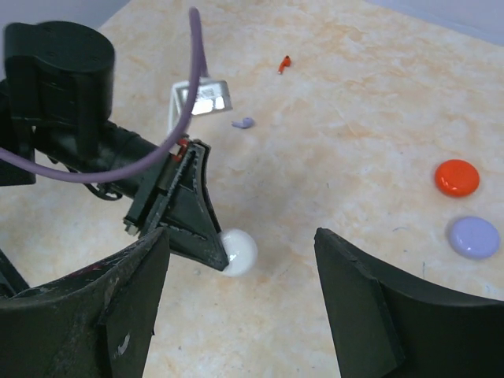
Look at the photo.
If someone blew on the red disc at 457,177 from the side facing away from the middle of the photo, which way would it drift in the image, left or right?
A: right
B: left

B: left

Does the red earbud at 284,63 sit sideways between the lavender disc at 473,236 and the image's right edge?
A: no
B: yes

A: no

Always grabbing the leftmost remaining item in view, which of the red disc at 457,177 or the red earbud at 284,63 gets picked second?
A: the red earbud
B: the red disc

B: the red disc

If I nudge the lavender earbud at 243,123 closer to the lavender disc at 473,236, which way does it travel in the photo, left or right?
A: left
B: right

B: right

